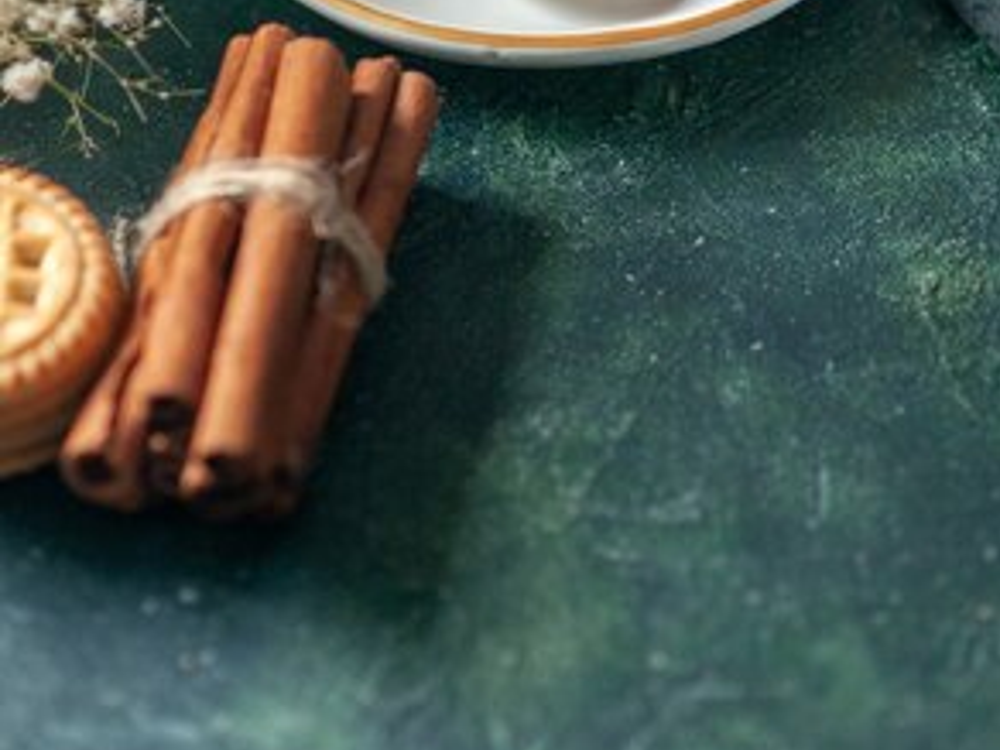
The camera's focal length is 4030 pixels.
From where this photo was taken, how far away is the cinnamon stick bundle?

It's roughly 658 mm from the lens.

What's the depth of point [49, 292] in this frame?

652 mm.

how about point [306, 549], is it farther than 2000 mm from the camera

nope

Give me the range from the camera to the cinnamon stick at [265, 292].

I'd say 656 mm.

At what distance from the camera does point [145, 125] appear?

That's 716 mm.

